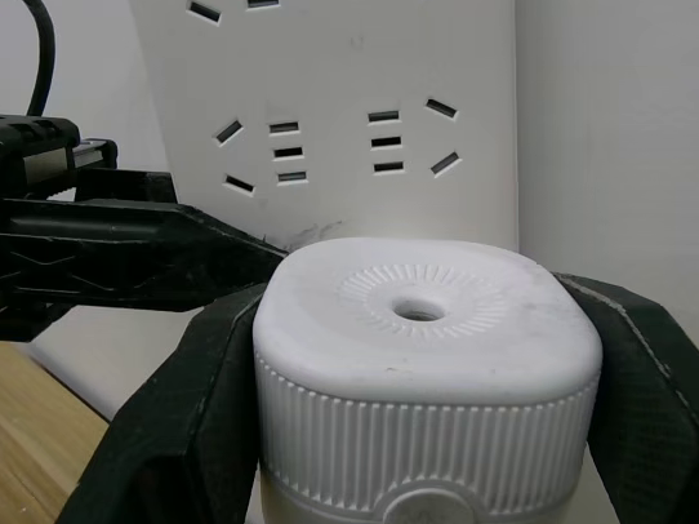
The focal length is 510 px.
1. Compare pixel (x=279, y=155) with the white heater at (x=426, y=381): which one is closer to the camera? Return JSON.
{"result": "white heater at (x=426, y=381)"}
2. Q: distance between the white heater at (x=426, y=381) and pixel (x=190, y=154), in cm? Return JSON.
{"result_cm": 8.3}
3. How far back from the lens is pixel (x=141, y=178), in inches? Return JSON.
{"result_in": 6.0}
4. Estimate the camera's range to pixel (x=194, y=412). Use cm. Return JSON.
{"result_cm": 6.2}
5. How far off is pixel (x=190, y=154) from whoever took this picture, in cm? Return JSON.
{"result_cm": 12.0}
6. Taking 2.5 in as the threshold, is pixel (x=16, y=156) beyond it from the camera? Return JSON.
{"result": true}
